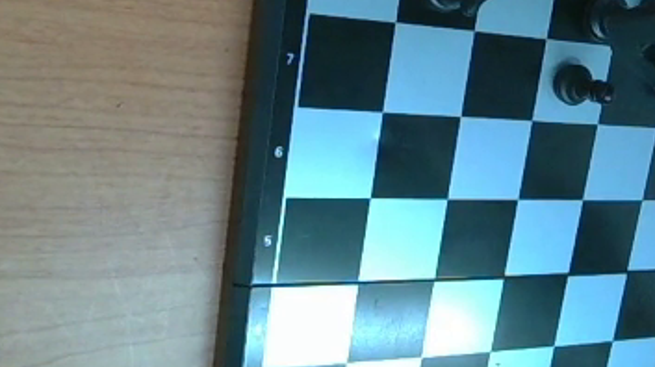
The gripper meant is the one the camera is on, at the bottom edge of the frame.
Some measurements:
What side-to-side motion aligns the claw with the black pawn at (576, 86)? I need it in inches. Just the number. Positive means right. -> 3.7
Are the gripper fingertips closer than 5 in to the board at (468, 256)? (yes/no) -> no
